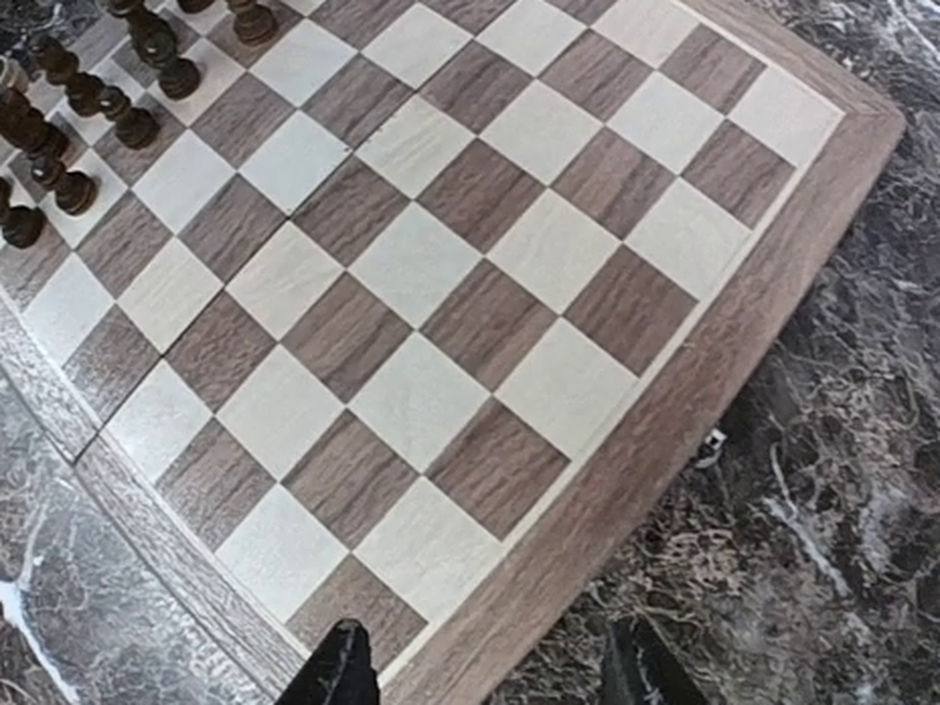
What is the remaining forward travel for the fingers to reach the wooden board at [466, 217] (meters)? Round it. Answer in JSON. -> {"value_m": 0.14}
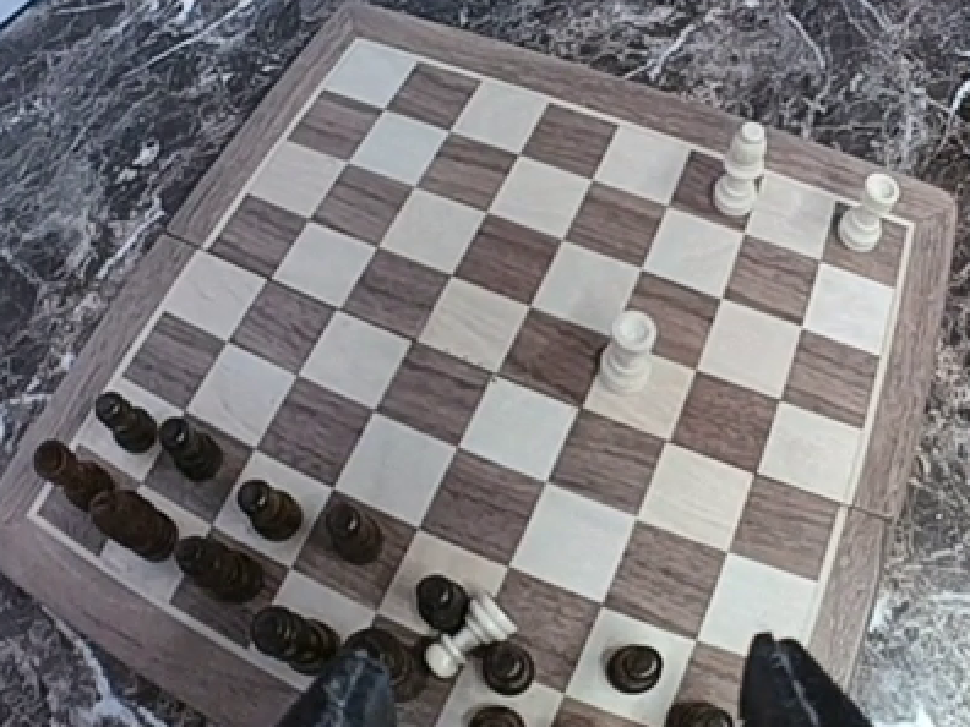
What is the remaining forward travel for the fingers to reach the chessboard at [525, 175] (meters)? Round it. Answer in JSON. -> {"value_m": 0.24}
